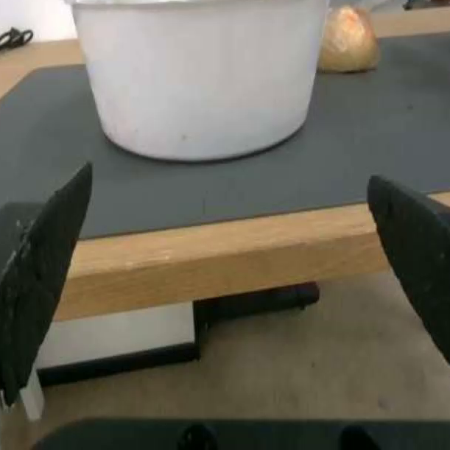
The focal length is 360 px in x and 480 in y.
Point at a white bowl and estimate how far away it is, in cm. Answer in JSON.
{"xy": [202, 68], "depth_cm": 24.2}
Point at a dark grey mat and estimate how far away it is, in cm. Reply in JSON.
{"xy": [436, 118], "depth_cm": 32.9}
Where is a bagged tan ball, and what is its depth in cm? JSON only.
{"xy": [347, 38], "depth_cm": 42.4}
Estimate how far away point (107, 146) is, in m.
0.318
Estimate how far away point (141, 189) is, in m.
0.260
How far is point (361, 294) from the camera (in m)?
1.293
